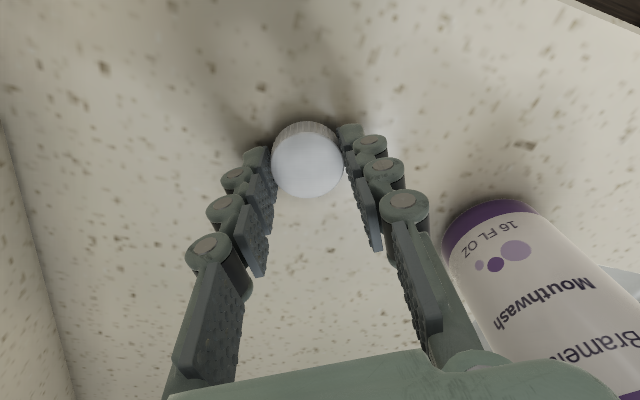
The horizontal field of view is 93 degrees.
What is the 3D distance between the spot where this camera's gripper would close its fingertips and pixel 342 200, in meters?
0.049

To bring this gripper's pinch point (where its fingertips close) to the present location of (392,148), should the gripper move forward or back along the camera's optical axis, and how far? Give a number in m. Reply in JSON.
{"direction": "forward", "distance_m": 0.024}

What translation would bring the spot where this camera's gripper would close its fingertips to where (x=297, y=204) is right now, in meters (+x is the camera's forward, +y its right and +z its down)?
(0.042, -0.008, 0.016)

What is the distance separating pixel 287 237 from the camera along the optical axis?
205 millimetres

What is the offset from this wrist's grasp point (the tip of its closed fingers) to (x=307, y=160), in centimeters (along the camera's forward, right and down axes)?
(0.4, 0.0, -0.6)

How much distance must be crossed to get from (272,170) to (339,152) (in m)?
0.035

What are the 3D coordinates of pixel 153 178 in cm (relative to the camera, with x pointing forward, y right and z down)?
(17.6, -9.5, -1.2)

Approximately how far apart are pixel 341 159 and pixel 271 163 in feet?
0.115

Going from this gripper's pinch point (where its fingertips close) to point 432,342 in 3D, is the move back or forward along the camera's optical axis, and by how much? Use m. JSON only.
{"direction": "back", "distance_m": 0.085}

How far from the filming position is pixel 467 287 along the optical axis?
0.176 m

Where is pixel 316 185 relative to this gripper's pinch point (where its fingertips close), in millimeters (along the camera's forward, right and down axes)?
(12, 4, 6)

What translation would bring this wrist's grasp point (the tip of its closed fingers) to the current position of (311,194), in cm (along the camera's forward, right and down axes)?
(1.5, 0.2, 1.1)

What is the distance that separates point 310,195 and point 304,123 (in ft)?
0.123

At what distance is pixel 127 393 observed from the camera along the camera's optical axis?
30.4cm

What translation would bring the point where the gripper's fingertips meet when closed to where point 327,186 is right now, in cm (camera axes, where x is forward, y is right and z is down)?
(1.3, 1.0, 0.6)

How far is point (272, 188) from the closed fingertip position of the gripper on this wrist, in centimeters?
1.9

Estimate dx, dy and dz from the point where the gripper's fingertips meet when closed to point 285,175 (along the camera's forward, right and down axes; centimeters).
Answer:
(0.8, -1.2, 0.1)

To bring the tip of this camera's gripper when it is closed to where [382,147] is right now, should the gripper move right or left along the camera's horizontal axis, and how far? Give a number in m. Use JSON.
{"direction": "right", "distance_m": 0.032}

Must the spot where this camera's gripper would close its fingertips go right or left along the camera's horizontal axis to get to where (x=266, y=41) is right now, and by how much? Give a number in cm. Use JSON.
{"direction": "left", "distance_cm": 1.8}

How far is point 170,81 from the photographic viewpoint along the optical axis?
14.8 centimetres
